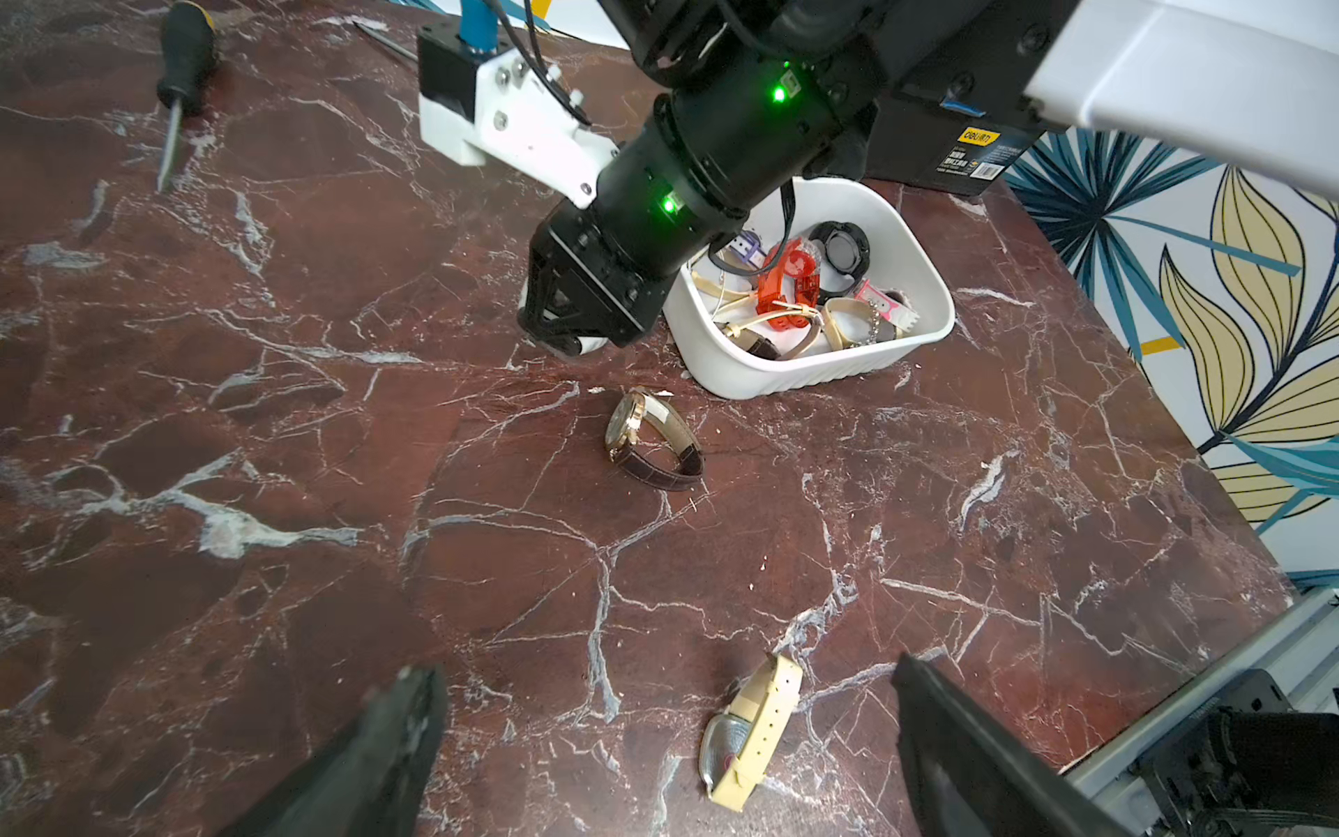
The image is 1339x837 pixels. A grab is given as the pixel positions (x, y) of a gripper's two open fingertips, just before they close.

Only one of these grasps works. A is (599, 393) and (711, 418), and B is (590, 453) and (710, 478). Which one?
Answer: B

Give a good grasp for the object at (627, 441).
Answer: [[600, 403], [711, 488]]

